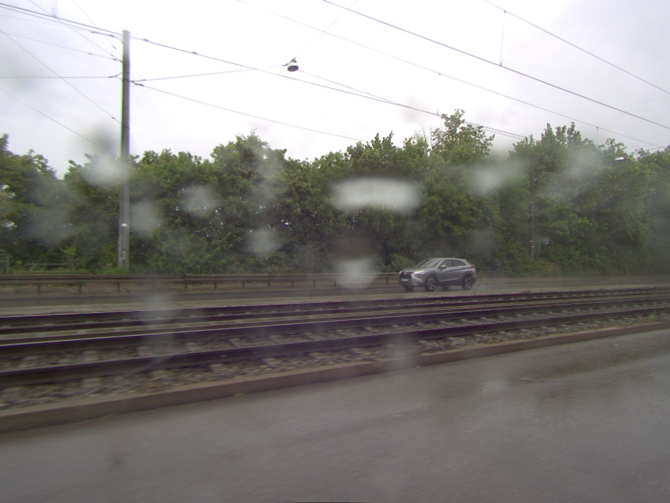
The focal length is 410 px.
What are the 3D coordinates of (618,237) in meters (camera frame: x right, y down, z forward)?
(33.51, -1.66, 49.20)

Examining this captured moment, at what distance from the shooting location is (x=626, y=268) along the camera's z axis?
51255 millimetres

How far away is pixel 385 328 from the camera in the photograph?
323 inches

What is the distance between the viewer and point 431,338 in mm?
7100

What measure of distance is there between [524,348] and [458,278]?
49.6 feet

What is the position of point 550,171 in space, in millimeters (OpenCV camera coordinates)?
(25196, -9026, 48748)

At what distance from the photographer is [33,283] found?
1497cm

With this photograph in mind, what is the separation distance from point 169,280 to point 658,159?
61.8 metres

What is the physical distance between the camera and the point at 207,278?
60.3 feet

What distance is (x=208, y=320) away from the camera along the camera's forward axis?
8051mm

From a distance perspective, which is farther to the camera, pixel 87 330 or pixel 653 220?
pixel 653 220

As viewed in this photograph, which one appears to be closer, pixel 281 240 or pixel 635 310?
pixel 635 310

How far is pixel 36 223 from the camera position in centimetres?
2043

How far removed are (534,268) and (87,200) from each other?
37.8m

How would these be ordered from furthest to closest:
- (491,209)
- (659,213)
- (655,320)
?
(659,213)
(491,209)
(655,320)

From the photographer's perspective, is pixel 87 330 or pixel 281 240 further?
pixel 281 240

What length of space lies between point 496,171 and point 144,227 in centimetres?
3099

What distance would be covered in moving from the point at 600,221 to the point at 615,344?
46.0m

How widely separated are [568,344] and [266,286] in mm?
14958

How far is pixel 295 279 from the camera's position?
24895 mm

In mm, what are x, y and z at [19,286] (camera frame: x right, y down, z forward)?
(-13668, 1439, 17635)

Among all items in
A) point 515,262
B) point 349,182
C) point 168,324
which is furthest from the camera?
point 515,262

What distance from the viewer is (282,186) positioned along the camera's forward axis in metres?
24.6
